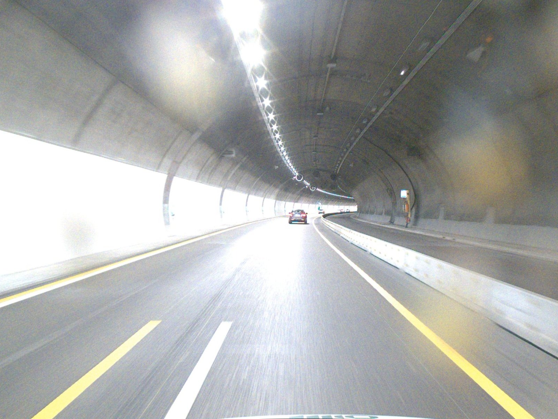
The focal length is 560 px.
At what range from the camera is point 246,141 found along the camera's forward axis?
42.7m

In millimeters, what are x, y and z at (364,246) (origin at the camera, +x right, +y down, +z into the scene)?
(3266, 1347, 21390)

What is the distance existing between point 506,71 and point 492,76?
1135 millimetres

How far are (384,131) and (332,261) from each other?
2652cm

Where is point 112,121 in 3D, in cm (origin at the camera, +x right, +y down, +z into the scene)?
(-526, -265, 1800)

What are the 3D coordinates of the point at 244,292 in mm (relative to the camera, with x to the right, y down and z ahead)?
(-633, 1443, 10363)

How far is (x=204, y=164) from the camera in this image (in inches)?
1432

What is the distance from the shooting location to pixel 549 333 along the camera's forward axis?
240 inches

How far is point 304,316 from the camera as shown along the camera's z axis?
801 centimetres

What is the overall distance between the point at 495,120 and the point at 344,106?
14582 millimetres

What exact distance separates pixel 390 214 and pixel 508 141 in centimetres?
3863

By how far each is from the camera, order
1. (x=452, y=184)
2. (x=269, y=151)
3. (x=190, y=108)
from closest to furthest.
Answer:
(x=190, y=108) < (x=452, y=184) < (x=269, y=151)

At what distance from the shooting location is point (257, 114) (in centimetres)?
3532

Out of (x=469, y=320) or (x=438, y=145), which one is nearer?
(x=469, y=320)

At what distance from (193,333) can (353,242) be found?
1866 centimetres

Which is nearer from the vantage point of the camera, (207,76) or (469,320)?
(469,320)

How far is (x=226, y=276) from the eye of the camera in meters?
12.6

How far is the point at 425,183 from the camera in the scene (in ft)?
141

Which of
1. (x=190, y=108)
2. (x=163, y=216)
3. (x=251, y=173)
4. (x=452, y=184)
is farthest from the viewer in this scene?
(x=251, y=173)

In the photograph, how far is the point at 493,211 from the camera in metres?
28.6

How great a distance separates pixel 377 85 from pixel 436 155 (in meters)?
8.12

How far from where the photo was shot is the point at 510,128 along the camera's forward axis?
76.8ft
